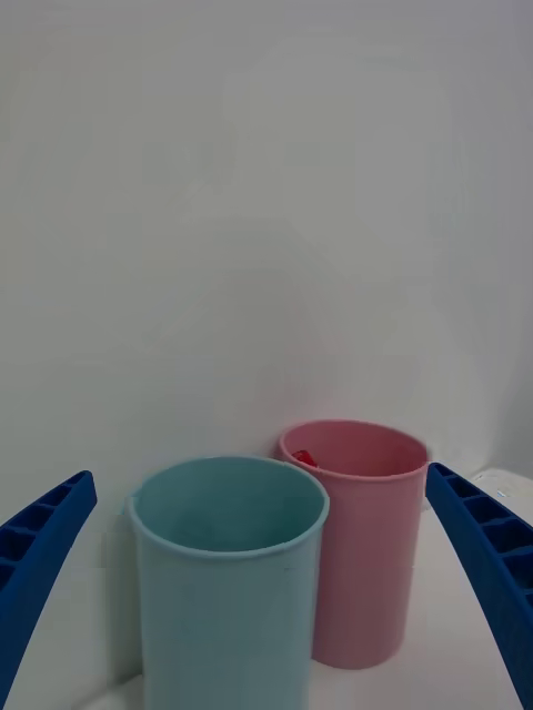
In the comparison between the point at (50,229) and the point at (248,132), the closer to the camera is the point at (50,229).
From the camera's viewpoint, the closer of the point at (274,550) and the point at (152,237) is the point at (274,550).
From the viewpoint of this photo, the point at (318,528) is 328 mm away.
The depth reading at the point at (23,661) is 370 mm.
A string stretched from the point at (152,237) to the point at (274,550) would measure 271 mm.
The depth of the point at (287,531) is 414 mm.
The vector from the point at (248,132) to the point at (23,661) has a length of 513 mm.
